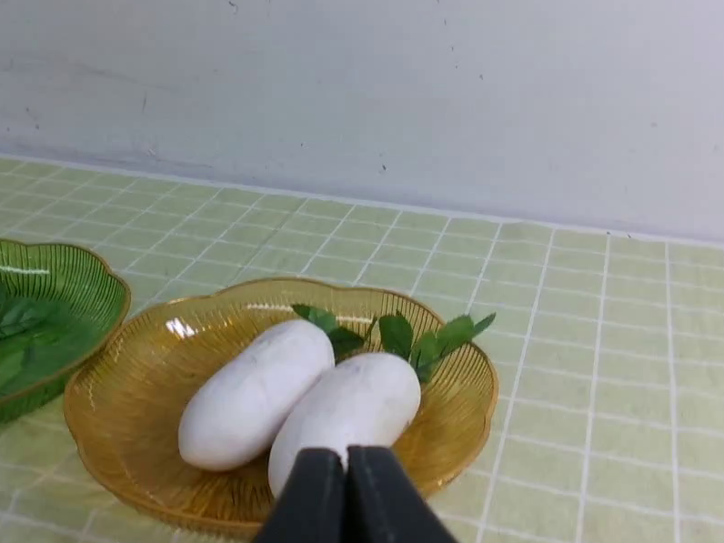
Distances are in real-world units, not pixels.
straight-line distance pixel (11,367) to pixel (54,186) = 35.2cm.
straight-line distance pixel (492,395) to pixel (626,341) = 17.0cm.
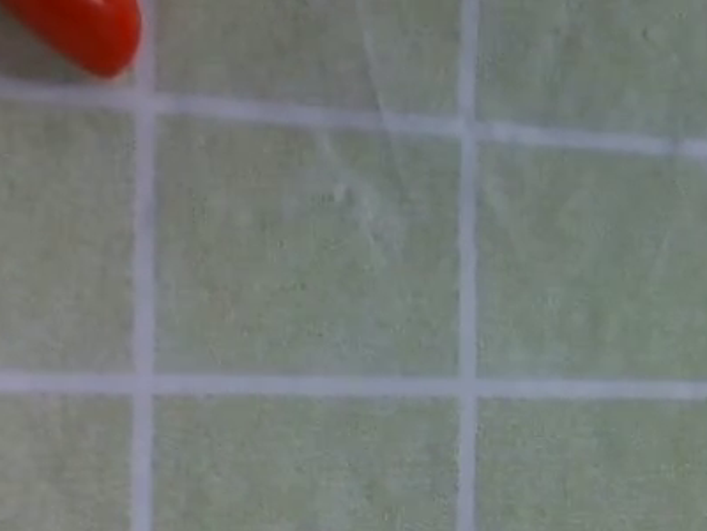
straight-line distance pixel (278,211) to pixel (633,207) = 5.8cm.
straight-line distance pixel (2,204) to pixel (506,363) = 7.6cm.
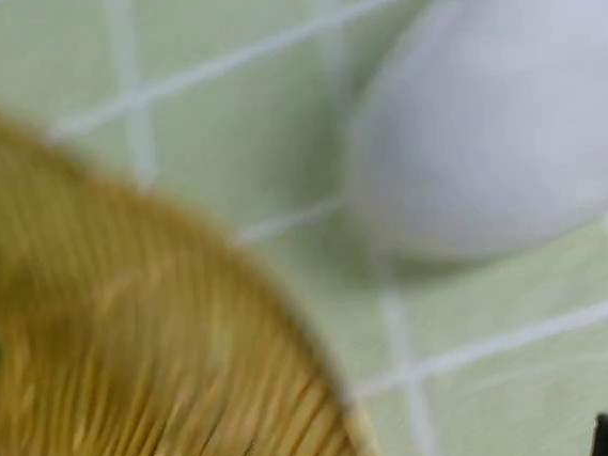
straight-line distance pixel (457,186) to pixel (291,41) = 6.3cm.
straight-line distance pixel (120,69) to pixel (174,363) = 7.7cm.
